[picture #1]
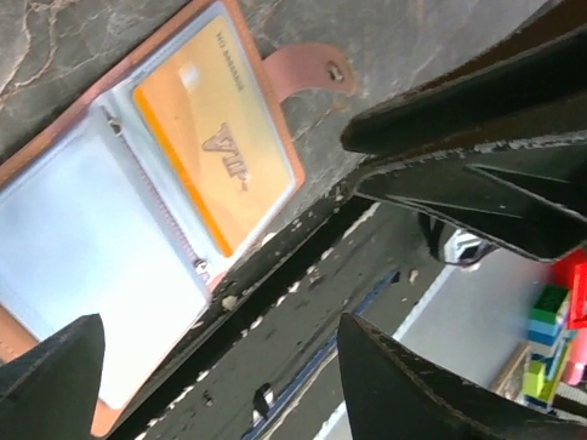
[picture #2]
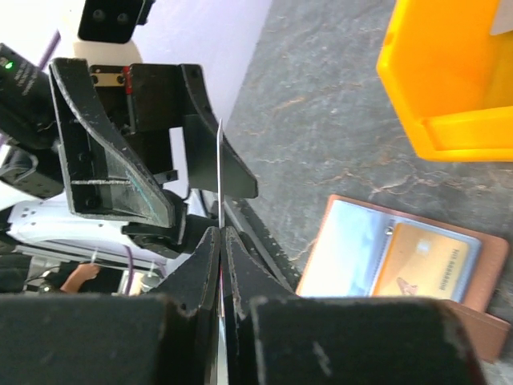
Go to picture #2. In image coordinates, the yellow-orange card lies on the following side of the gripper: right.
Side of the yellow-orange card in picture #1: left.
